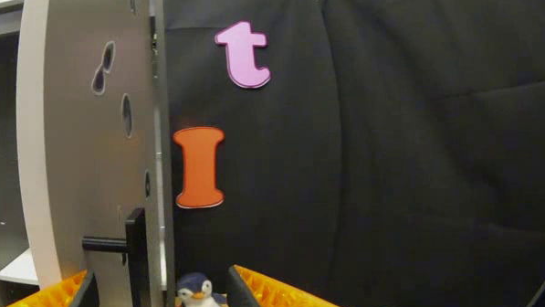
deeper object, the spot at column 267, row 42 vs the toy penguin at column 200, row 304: the spot at column 267, row 42
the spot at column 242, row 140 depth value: 93.9cm
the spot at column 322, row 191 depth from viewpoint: 101.6cm
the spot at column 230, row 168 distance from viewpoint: 93.0cm
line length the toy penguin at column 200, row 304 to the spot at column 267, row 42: 94.9cm
